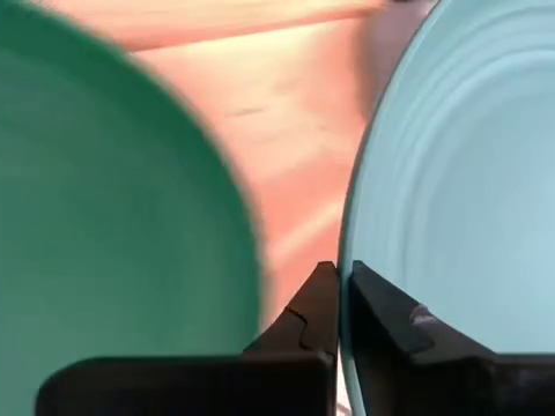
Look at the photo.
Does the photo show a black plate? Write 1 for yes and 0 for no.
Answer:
0
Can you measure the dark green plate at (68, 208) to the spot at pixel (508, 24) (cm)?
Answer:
16.9
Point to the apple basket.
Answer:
Not in frame
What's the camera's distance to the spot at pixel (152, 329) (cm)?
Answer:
17.8
